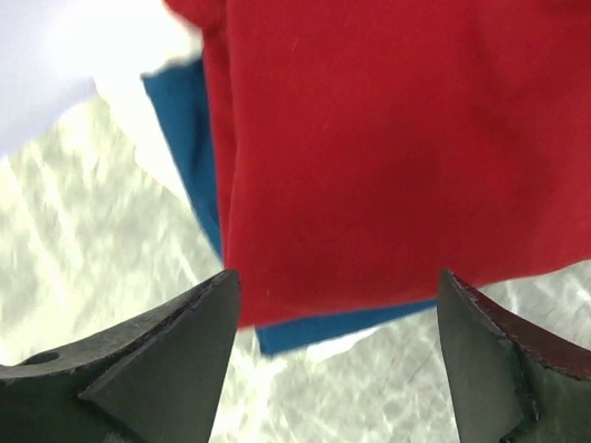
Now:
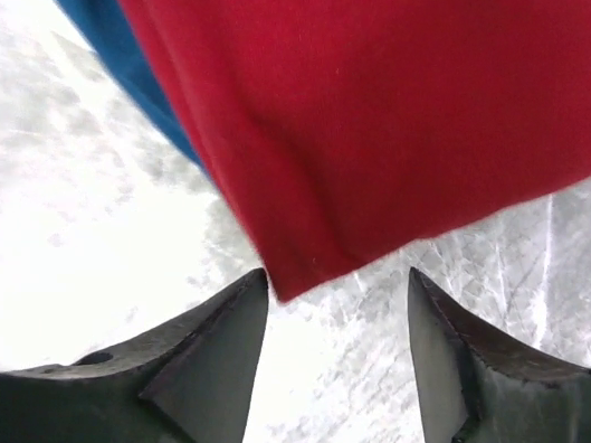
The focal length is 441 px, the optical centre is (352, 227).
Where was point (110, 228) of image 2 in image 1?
hidden
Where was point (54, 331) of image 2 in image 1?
out of view
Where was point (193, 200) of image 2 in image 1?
[270, 367]
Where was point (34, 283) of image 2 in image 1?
hidden
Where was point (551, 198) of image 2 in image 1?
hidden
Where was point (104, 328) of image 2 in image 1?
out of view
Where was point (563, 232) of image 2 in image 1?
hidden
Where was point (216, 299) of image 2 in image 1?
on the gripper
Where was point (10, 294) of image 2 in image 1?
hidden
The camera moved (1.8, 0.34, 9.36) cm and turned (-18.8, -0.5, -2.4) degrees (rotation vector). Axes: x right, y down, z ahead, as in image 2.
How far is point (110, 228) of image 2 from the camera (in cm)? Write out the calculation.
In image 1: hidden, so can't triangulate
Estimated depth ≈ 18.0 cm
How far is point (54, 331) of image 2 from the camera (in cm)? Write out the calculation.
In image 1: out of view, so can't triangulate
Estimated depth ≈ 18.6 cm
